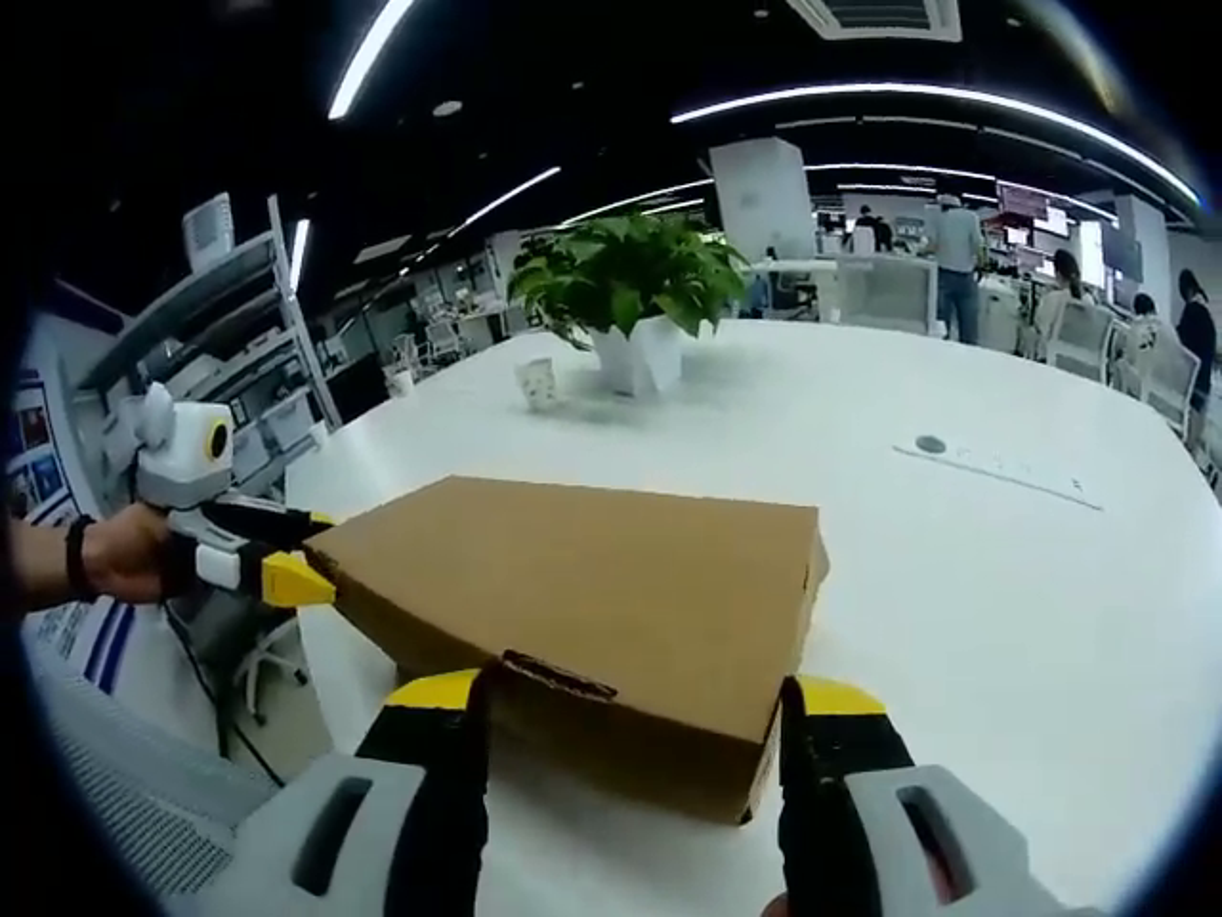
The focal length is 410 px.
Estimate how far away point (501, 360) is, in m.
1.303
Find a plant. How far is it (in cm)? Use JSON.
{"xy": [613, 272], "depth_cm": 52.3}
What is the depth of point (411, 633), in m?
0.140
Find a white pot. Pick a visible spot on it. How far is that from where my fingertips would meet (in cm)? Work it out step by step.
Where the fingertips would meet: at (665, 657), depth: about 12.8 cm
White pot: at (642, 363), depth: about 63.0 cm
Ahead = object depth - fingertip depth = 63.0 - 12.8 = 50.2 cm
Right of the fingertips: about 0.6 cm
Down from the fingertips: about -26.3 cm
Total distance = sqrt(ahead^2 + right^2 + down^2) = sqrt(50.2^2 + 0.6^2 + (-26.3)^2) = 56.7 cm
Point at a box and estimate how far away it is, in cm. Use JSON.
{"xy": [642, 616], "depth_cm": 12.0}
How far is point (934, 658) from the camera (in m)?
0.188
